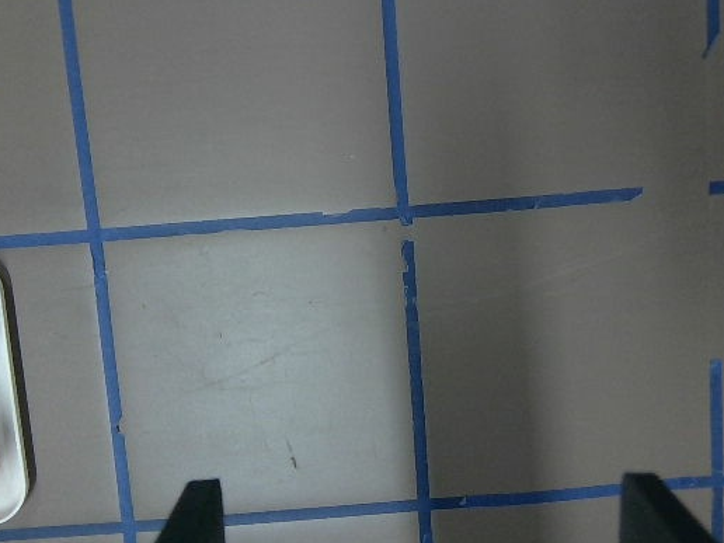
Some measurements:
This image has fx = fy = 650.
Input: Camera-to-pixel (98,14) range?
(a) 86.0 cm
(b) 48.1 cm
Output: b
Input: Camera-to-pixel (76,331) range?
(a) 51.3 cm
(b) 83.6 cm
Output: a
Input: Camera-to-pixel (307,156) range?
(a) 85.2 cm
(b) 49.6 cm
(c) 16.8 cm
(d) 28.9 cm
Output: b
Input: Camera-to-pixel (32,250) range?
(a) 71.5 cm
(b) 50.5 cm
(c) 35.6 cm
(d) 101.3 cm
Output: b
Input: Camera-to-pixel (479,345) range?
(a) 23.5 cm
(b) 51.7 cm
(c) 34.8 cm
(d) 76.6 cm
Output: b
